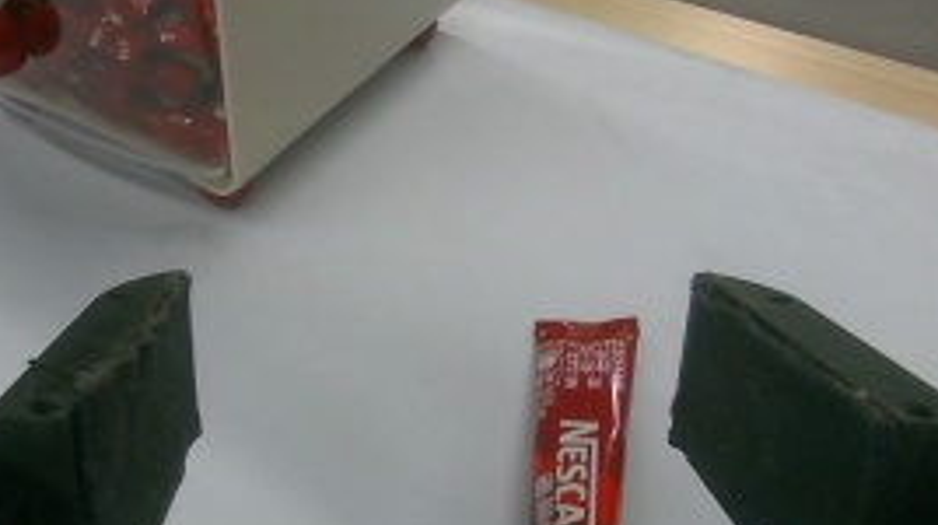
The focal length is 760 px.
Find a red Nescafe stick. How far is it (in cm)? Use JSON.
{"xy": [586, 348], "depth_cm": 19.0}
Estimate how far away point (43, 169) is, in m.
0.251
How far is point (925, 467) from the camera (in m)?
0.066
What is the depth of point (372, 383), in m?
0.193
